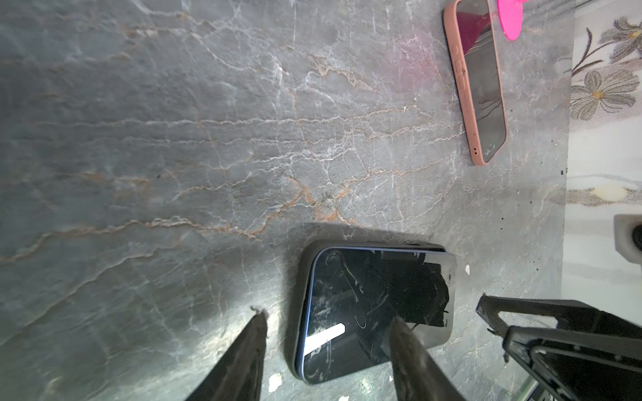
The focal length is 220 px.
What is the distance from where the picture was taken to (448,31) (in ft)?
0.662

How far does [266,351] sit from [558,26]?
2.122ft

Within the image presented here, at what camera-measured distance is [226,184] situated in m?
0.108

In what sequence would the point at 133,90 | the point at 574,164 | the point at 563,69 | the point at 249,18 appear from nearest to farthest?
the point at 133,90 → the point at 249,18 → the point at 563,69 → the point at 574,164

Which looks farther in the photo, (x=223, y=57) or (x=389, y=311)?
(x=389, y=311)

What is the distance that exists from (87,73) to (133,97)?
0.045ft

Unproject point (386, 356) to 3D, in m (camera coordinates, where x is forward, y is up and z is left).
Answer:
(0.153, -0.101, -0.040)

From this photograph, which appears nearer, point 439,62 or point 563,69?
point 439,62

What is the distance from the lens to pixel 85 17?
0.264 feet

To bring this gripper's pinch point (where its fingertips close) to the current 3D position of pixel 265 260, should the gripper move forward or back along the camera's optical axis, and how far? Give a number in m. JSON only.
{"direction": "forward", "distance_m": 0.027}

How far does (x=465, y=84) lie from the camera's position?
0.694 feet

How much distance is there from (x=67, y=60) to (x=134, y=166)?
0.124 ft

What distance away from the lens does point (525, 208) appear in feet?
1.115

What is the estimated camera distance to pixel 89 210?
8.3cm

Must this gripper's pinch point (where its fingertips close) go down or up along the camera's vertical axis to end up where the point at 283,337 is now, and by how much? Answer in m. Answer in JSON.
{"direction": "down", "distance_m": 0.024}

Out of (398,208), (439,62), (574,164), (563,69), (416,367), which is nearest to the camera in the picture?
(416,367)

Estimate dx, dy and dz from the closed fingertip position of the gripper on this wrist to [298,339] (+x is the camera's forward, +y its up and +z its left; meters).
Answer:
(0.029, -0.022, 0.016)

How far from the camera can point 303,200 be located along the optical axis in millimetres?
132

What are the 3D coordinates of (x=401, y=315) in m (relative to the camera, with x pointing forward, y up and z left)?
(0.160, -0.078, -0.052)

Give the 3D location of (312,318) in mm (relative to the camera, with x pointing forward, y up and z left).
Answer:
(123, -62, 9)

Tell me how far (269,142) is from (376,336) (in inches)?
5.24

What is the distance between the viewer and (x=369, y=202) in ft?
0.528

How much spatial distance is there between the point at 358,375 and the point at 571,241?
0.674 metres

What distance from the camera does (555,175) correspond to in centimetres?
42.7

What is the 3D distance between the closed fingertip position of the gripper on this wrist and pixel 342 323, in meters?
0.045

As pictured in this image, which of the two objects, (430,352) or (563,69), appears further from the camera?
(563,69)

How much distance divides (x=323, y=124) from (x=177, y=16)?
8.0 centimetres
